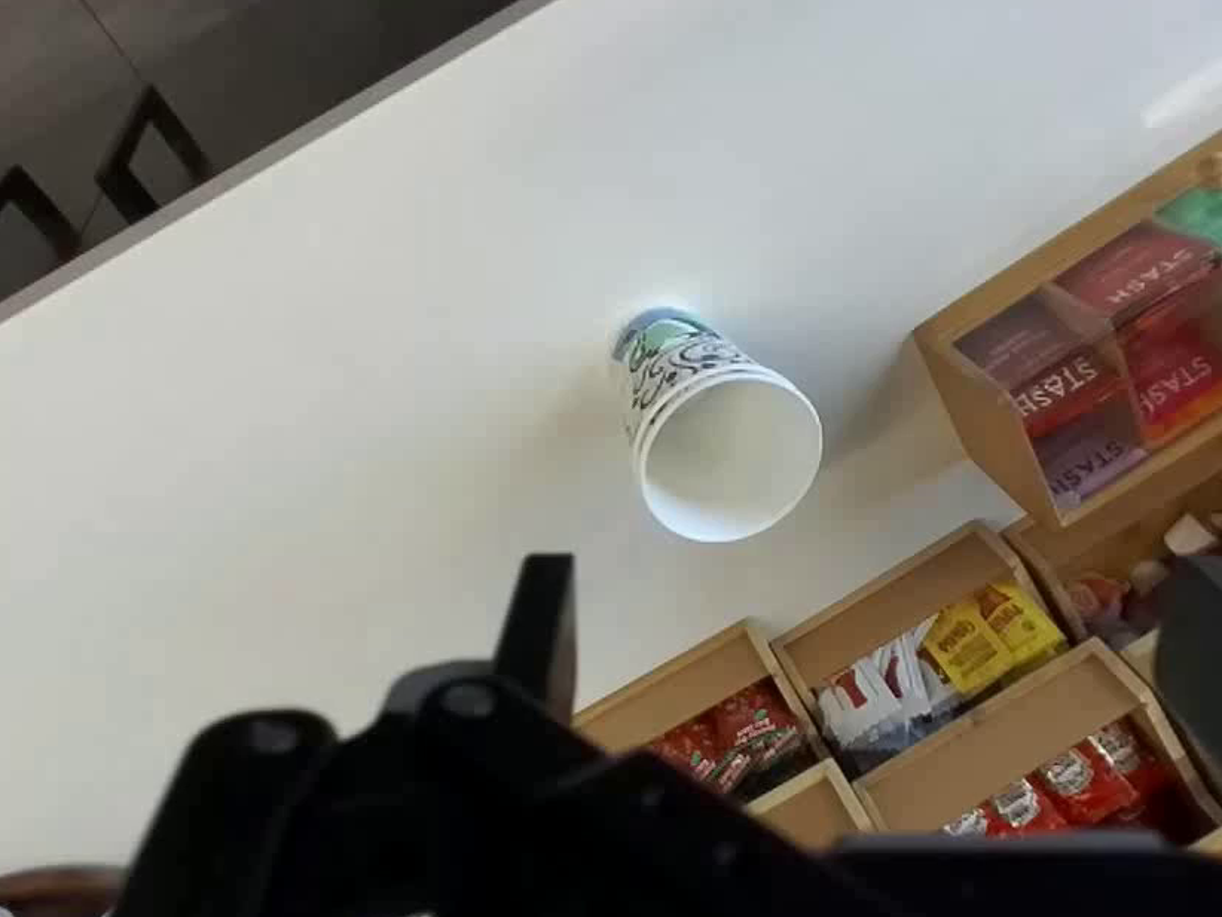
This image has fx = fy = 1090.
Query: Edge to edge, how wide is the paper cup @ <721, 425>?
Result: 10.8 centimetres
